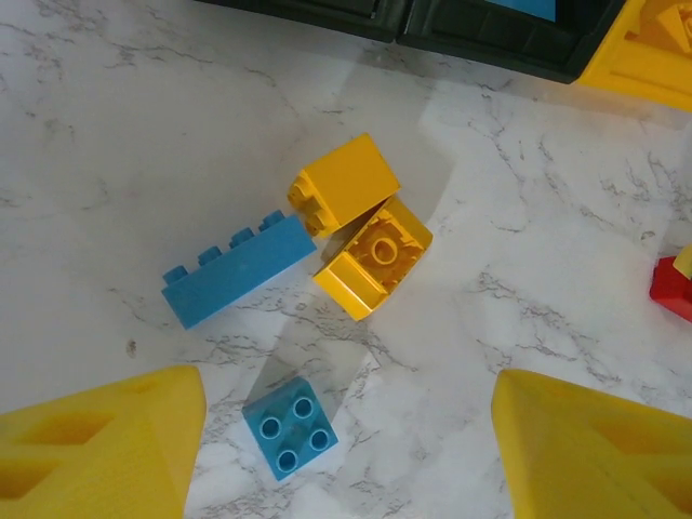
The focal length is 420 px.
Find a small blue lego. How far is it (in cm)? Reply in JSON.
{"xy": [290, 422], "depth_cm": 18.5}
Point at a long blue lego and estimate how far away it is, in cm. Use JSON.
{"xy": [238, 267], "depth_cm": 17.4}
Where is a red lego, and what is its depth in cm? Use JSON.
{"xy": [673, 290], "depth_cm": 28.2}
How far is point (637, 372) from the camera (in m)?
0.28
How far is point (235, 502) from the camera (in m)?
0.19
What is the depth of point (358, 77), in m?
0.24
